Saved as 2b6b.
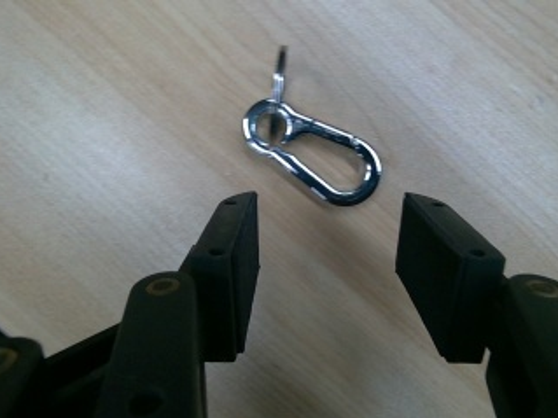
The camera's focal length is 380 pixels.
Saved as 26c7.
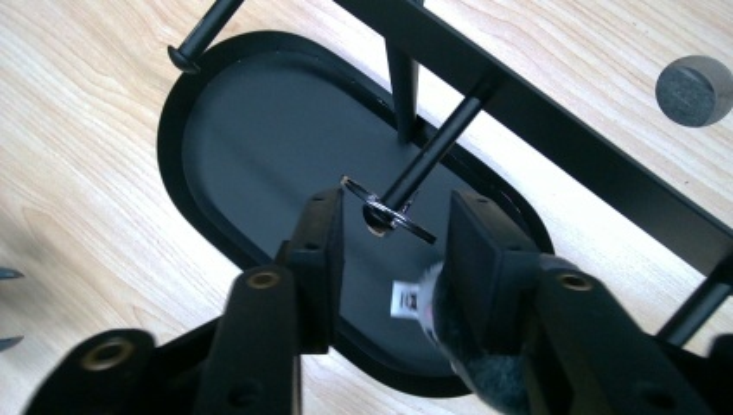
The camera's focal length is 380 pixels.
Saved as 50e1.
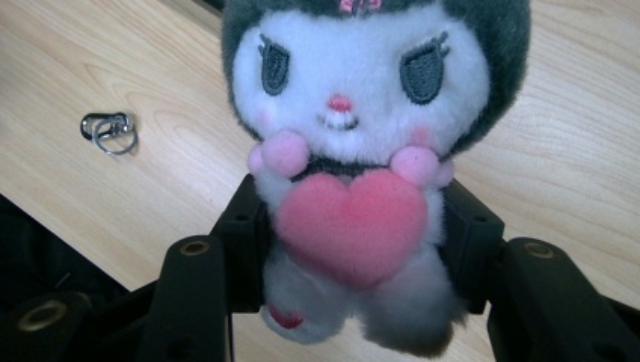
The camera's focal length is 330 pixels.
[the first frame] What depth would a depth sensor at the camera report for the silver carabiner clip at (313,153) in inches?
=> Approx. 5.1 inches
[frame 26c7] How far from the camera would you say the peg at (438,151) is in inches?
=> Approx. 3.6 inches
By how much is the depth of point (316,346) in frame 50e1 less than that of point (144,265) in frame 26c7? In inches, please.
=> 1.6 inches
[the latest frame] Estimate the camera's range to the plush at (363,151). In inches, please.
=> Approx. 2.9 inches
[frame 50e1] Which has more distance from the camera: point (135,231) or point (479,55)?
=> Point (135,231)
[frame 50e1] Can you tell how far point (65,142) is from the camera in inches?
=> Approx. 10.9 inches
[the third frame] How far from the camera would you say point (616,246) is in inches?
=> Approx. 8.6 inches
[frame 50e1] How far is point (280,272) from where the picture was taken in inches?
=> Approx. 3.2 inches
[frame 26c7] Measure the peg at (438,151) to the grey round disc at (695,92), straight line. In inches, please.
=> Approx. 10.9 inches
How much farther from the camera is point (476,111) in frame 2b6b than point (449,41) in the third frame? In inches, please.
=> 2.4 inches
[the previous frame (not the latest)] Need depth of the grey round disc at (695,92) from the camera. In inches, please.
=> Approx. 10.1 inches
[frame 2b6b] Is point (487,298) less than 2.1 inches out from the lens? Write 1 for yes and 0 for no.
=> 0
